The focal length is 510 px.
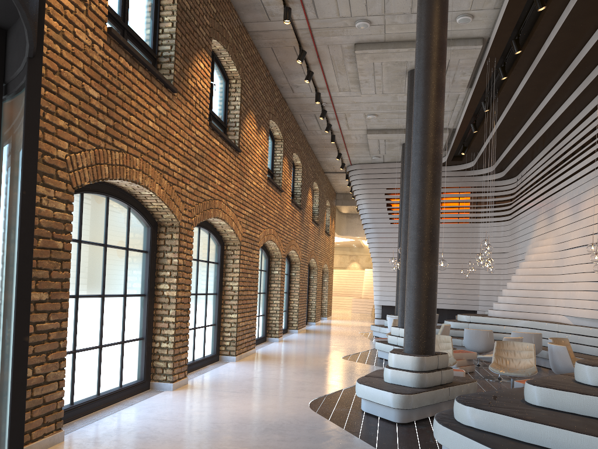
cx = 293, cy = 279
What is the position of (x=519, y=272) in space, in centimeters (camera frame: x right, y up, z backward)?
(577, 21, -1311)

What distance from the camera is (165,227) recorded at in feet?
22.7

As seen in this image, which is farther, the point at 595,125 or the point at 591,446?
the point at 595,125

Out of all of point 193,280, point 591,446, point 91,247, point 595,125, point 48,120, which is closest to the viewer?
point 591,446

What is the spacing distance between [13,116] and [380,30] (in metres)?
8.14

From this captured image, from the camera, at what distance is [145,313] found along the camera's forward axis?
675cm

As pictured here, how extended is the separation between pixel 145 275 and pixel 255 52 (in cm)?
573

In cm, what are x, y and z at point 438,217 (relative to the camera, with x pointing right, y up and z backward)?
(176, 76, -620)

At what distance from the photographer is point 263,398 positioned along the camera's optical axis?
21.7 ft

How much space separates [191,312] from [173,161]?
2.76m

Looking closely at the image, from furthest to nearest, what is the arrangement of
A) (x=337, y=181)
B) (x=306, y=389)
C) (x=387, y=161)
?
(x=337, y=181) → (x=387, y=161) → (x=306, y=389)

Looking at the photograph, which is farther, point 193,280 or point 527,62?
point 527,62

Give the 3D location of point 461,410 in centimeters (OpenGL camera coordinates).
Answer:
(139, -108, -425)

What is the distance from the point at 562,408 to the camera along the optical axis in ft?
13.3

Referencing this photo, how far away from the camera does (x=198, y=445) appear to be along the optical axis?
4.58 m

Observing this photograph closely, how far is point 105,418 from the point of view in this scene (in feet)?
17.6

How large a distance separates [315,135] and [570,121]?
23.4 feet

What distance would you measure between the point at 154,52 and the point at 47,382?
14.3 feet

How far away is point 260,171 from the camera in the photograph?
1086 centimetres

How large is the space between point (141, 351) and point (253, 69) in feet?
20.1

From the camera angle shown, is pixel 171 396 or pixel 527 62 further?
pixel 527 62

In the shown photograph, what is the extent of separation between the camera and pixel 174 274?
687 centimetres

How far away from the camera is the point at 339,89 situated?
12159 millimetres
